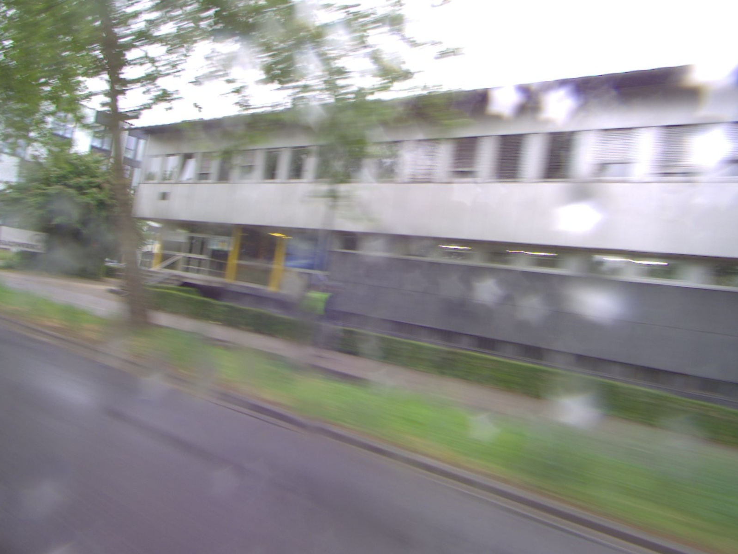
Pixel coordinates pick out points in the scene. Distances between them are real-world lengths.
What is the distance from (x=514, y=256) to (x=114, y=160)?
14.5 meters

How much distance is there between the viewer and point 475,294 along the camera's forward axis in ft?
51.4

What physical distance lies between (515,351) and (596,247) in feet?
12.7

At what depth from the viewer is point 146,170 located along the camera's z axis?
2520cm

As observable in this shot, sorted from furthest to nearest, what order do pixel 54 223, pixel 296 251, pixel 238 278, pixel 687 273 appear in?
pixel 54 223, pixel 238 278, pixel 296 251, pixel 687 273

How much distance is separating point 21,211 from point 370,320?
2486cm

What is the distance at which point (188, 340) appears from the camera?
23.5 feet

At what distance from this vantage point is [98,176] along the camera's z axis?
2850cm

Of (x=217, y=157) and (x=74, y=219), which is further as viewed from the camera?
(x=74, y=219)

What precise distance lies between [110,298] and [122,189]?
1136cm

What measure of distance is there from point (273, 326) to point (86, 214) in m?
22.9

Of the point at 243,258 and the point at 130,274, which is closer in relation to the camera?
the point at 130,274

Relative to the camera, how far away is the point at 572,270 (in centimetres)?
1437

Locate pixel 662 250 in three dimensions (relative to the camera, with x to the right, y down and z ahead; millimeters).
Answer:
(7928, -686, 12809)

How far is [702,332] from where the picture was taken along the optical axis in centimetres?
1257

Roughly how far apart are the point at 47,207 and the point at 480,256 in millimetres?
25465

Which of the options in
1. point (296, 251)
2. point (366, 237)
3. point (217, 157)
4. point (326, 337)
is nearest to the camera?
point (217, 157)

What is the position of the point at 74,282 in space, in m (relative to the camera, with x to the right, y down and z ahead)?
(-15.14, 0.27, 22.65)

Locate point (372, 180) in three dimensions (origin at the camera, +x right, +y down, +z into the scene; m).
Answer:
(0.05, -1.51, 7.53)

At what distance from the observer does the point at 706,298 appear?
1260 centimetres

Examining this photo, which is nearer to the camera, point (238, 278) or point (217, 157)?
point (217, 157)

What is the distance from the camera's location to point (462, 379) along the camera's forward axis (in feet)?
34.1

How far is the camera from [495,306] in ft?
50.1
